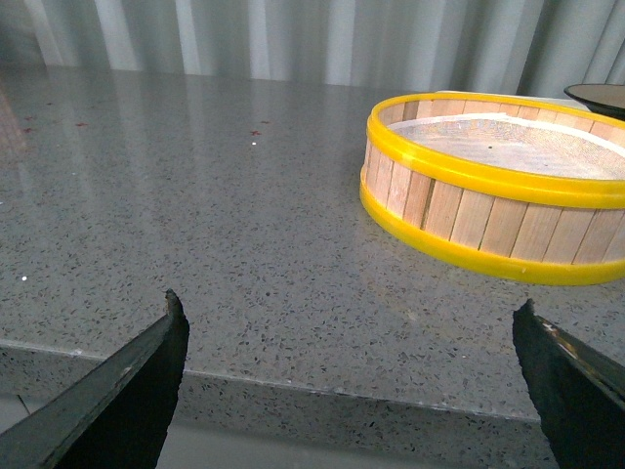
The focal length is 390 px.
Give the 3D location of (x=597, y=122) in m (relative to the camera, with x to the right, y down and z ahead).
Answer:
(0.252, -0.104, 0.341)

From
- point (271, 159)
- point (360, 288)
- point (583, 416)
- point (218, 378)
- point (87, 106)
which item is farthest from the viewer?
point (87, 106)

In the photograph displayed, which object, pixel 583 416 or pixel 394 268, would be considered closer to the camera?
pixel 583 416

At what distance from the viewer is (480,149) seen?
36.1 centimetres

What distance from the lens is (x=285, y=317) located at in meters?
0.20

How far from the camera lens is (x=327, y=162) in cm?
39.4

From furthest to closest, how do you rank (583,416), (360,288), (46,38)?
(46,38) > (360,288) > (583,416)

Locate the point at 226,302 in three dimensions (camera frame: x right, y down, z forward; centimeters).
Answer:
(-4.6, 3.3, 21.0)

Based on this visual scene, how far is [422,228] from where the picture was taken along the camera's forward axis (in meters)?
0.25

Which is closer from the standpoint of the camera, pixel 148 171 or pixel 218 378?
pixel 218 378

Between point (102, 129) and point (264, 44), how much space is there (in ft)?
1.27

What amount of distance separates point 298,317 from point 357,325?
3.1 cm

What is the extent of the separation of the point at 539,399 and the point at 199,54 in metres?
0.80

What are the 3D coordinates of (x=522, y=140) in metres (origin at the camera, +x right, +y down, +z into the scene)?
(0.208, -0.099, 0.382)

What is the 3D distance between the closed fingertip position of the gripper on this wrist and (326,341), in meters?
0.09

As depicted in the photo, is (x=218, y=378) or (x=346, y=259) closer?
(x=218, y=378)

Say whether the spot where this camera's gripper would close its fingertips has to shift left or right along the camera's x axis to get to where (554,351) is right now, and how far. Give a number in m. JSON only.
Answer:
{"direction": "right", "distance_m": 0.044}

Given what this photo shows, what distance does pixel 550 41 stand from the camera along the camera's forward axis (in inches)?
27.27

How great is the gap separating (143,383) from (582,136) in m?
0.41

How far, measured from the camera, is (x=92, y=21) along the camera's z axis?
30.07 inches

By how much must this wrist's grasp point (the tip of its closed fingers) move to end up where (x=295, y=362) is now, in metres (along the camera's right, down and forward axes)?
(-0.017, 0.034, 0.077)

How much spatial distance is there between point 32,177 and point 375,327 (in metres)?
0.32

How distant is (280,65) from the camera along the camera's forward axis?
0.75 meters

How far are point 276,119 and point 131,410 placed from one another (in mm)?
496

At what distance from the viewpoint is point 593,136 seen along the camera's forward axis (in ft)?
1.13

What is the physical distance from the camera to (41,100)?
567 mm

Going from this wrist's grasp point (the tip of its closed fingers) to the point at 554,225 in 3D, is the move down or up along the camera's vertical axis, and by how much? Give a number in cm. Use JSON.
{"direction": "up", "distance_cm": 3.0}
